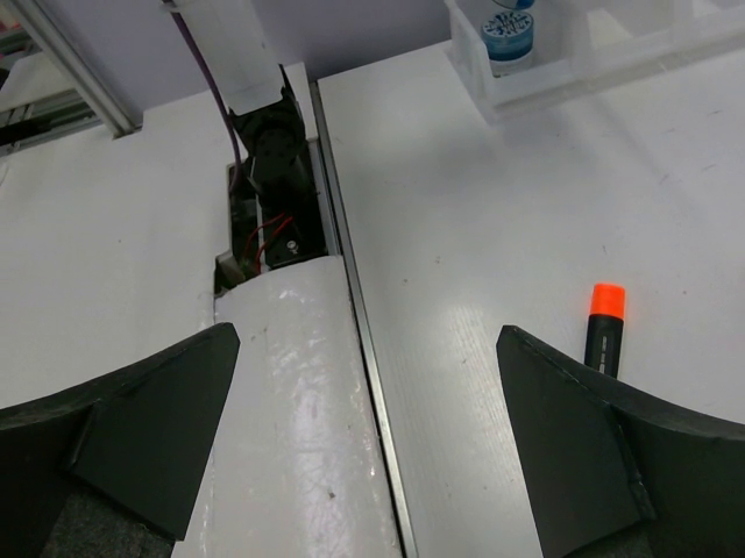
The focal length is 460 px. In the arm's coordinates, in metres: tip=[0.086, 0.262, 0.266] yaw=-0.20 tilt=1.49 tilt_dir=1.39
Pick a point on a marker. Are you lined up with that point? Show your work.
Marker: at (609, 297)
Going straight down, the gripper lands at: (441, 485)
Gap right in the picture ≈ 0.155 m
Gap up in the picture ≈ 0.142 m
Picture right, in the arm's axes = (cos(yaw), sin(yaw)) = (cos(-0.20), sin(-0.20)) = (0.980, -0.199)
Picture up, in the arm's axes = (-sin(yaw), cos(yaw)) = (0.199, 0.980)
Move = gap right · picture right + gap up · picture up = 0.155 · (0.980, -0.199) + 0.142 · (0.199, 0.980) = (0.180, 0.108) m
Goal = tip + move = (0.086, 0.262) + (0.180, 0.108) = (0.266, 0.370) m
Length of the move = √(0.180² + 0.108²) = 0.210 m
Lined up (within 0.02 m)? 0.210 ≥ 0.02, so no
